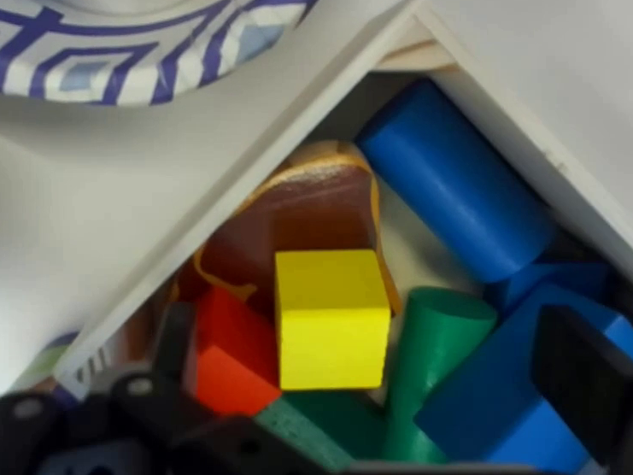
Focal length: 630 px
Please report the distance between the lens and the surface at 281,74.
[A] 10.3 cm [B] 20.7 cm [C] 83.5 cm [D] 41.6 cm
[B] 20.7 cm
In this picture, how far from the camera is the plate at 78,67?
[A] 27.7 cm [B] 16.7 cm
[B] 16.7 cm
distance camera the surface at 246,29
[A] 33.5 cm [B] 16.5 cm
[B] 16.5 cm
